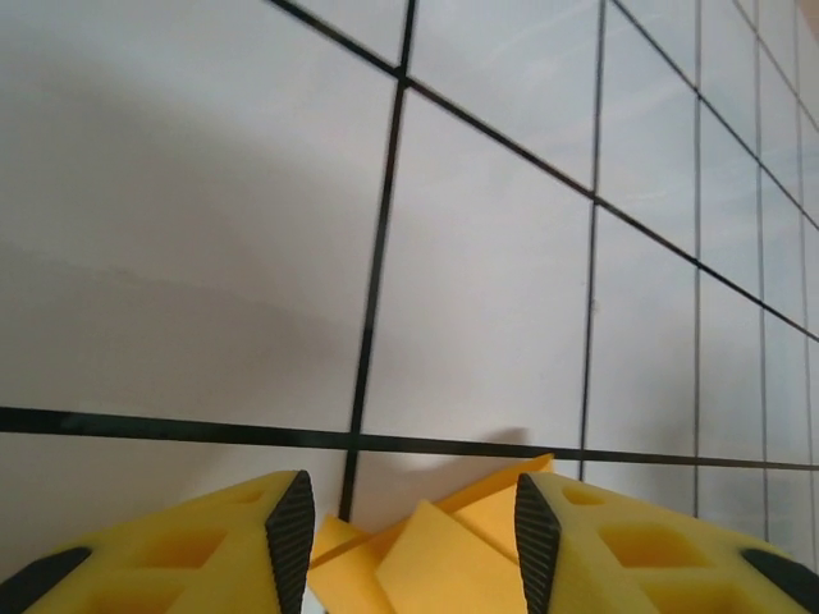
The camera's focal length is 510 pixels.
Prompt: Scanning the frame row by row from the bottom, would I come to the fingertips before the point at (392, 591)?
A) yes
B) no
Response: B

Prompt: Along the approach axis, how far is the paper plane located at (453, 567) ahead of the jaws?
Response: 0.5 in.

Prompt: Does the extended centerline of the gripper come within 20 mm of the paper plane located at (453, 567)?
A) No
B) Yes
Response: A

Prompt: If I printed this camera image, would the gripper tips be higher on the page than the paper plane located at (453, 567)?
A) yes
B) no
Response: A

